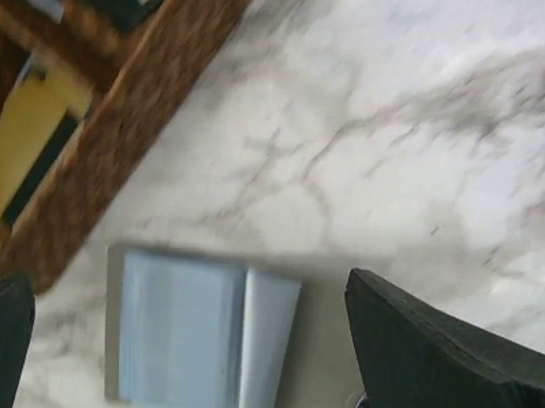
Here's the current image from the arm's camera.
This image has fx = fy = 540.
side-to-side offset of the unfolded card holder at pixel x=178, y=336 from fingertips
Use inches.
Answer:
Estimate: 0.5 in left.
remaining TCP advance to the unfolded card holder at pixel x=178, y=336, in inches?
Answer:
The unfolded card holder at pixel x=178, y=336 is 2.5 in ahead.
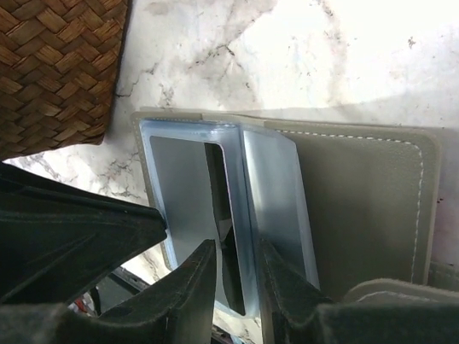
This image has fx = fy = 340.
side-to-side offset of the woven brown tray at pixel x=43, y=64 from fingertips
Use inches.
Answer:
Estimate: 3.6 in left.
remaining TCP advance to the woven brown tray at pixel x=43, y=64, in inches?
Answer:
The woven brown tray at pixel x=43, y=64 is 2.9 in ahead.
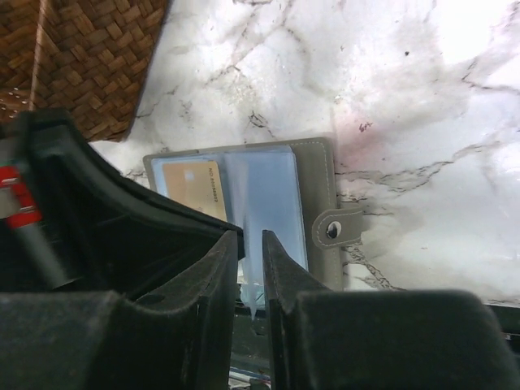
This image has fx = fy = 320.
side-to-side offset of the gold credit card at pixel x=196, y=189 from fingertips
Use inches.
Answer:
Estimate: 1.7 in left.
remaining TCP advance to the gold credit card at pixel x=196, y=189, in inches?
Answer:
The gold credit card at pixel x=196, y=189 is 3.0 in ahead.
